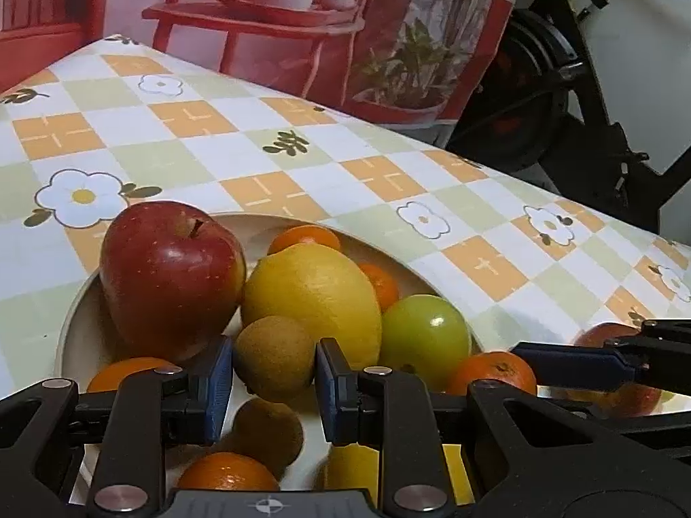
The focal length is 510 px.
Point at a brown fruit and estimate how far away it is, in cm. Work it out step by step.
Pixel: (274, 357)
Edge pixels: (269, 400), (277, 315)
Apparent size = √((277 - 269)² + (400 - 315)²) = 85 px
True size ≈ 2.6 cm
Depth = focal length × true size / apparent size = 510 × 2.6 / 85 = 15.6 cm
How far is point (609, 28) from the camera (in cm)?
120.9
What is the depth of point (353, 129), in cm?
45.4
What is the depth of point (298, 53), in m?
0.888
